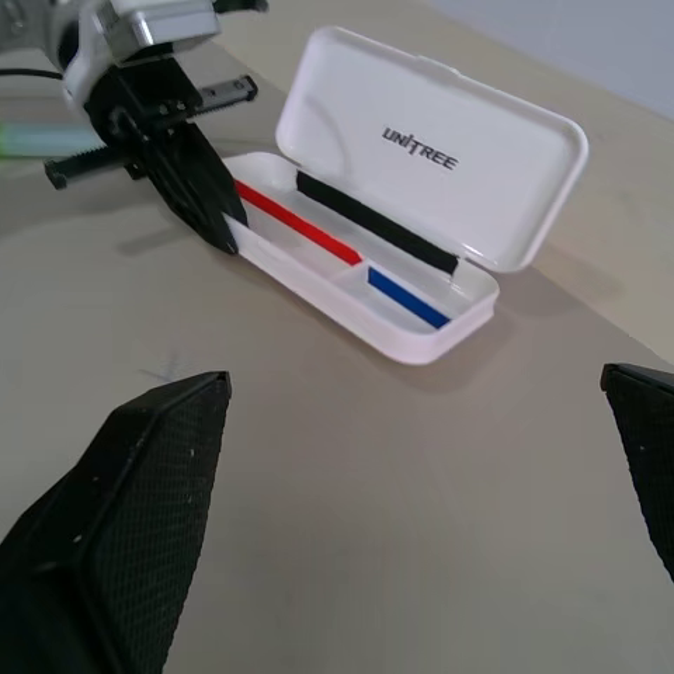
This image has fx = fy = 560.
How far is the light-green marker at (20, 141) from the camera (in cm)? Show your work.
Physical span ≈ 2.4 cm
Edge pixels: (20, 124), (20, 159)
Span in pixels = 159 − 124 = 35 px
Depth = focal length × physical span ÷ span in pixels = 560 × 2.4 ÷ 35 = 38.4 cm
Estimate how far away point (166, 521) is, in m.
0.074
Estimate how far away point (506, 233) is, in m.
0.331
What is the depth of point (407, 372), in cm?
28.1
